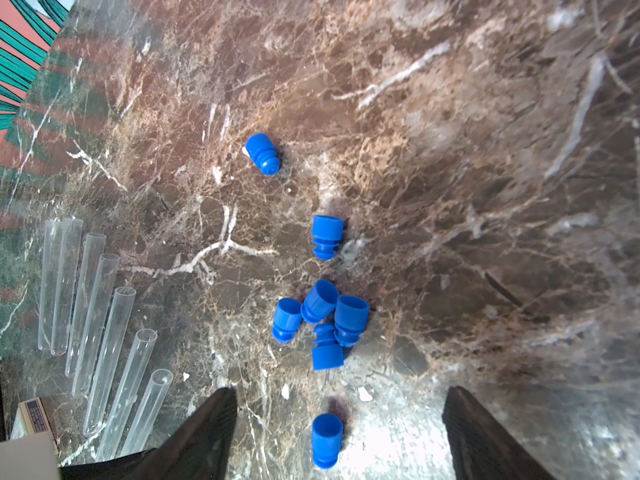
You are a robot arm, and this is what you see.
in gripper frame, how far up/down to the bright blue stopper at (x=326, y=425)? Go 4.7 cm down.
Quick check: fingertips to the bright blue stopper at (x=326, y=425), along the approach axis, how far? 2.1 cm along the approach axis.
